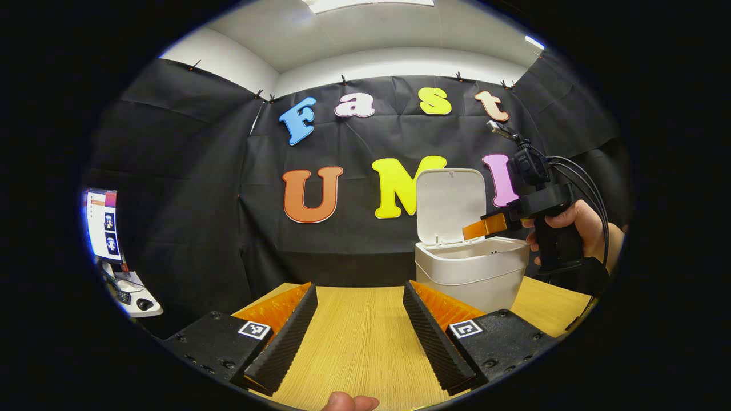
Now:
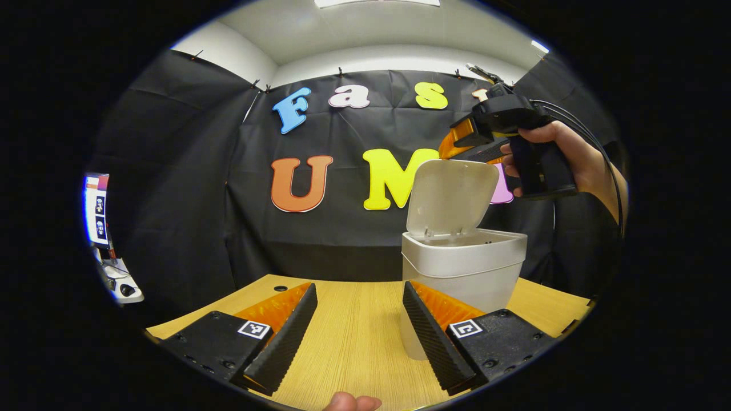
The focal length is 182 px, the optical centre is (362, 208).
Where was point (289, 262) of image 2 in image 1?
[305, 271]
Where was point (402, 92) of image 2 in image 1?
[406, 99]
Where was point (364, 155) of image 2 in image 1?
[373, 165]
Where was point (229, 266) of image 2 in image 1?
[246, 277]
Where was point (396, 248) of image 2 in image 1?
[409, 256]
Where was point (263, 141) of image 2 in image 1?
[272, 153]
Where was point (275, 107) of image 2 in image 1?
[281, 118]
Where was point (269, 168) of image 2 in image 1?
[280, 180]
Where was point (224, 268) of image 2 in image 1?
[240, 279]
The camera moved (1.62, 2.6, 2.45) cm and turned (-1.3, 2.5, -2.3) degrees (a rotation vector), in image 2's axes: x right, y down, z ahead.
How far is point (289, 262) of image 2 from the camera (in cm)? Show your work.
Match in image 1: (305, 271)
Lens distortion: too large to triangulate
Depth by eye ≈ 71.1 cm
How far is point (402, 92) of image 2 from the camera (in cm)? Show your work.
Match in image 1: (406, 99)
Lens distortion: too large to triangulate
Depth by eye ≈ 80.1 cm
